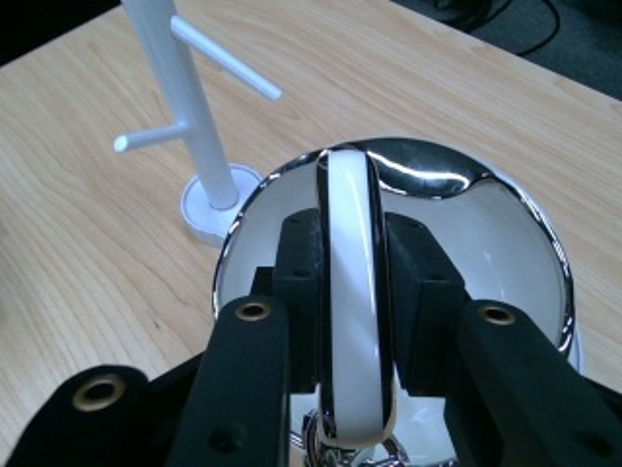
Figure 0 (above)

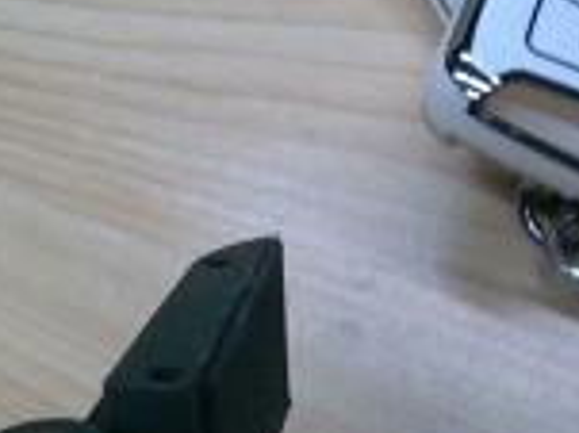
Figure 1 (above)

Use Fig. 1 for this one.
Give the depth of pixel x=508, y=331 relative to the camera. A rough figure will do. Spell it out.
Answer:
one hundred twenty-six millimetres
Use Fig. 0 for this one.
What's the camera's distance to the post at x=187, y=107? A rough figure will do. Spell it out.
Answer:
two hundred ten millimetres
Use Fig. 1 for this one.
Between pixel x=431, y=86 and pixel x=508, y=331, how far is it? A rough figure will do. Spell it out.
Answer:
forty millimetres
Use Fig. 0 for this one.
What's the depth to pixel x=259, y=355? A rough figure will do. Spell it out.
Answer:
sixty-two millimetres
